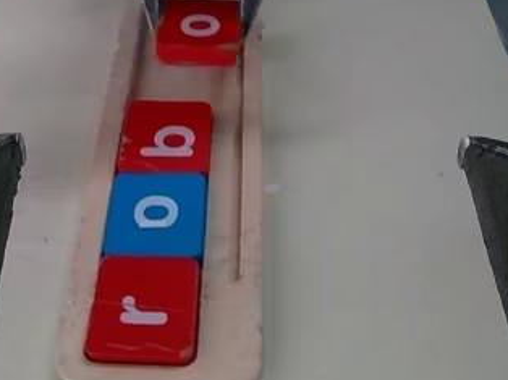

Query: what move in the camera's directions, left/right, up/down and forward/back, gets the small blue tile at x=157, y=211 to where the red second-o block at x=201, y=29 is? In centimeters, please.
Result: right: 1.5, up: 6.1, forward: 2.6
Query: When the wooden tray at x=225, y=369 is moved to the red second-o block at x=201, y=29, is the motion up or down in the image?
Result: up
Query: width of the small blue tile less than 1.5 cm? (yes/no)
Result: no
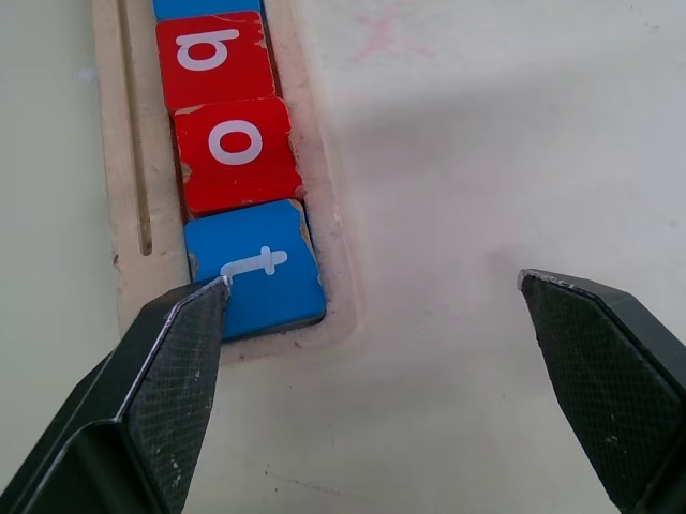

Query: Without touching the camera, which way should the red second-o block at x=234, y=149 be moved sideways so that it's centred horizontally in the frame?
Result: right
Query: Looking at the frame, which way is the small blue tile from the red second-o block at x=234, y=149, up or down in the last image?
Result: down
